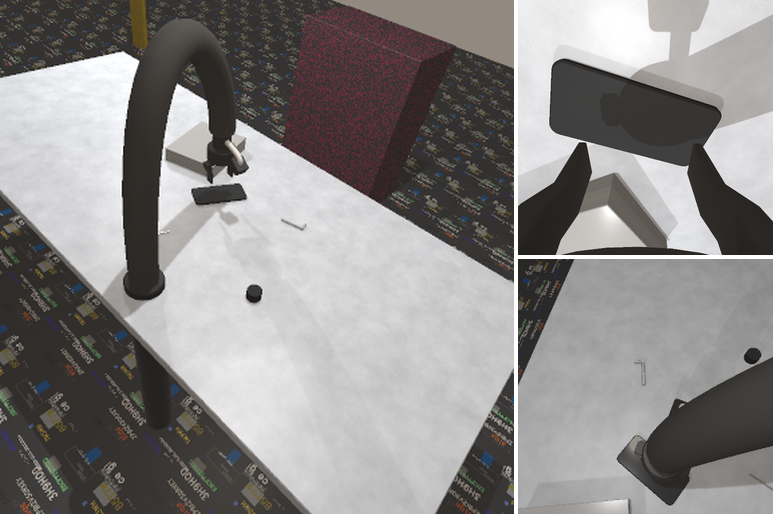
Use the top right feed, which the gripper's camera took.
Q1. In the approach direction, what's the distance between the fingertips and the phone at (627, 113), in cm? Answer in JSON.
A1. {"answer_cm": 5.9}

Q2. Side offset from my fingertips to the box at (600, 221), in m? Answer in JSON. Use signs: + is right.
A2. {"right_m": -0.042}

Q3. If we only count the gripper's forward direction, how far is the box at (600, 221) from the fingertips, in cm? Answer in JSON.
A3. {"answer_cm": 2.5}

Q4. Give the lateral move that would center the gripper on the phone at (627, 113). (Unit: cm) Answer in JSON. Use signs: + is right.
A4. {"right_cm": -1.1}

